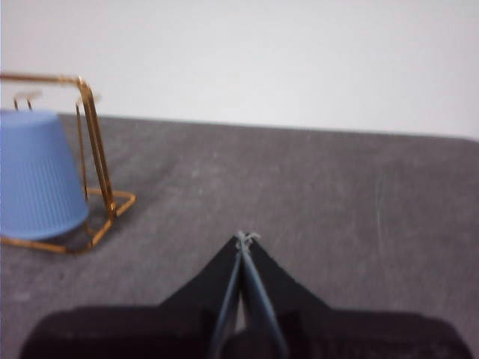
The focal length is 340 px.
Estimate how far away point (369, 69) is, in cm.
70.3
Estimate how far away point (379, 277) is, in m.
0.338
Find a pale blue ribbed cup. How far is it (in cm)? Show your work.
Position in the image: (42, 200)
Edges: (44, 111), (44, 238)
Size in pixels = 238 - 111 = 127 px
Physical size ≈ 11.8 cm
Depth = focal length * physical size / size in pixels = 340 * 11.8 / 127 = 31.6 cm
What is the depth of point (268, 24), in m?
0.687
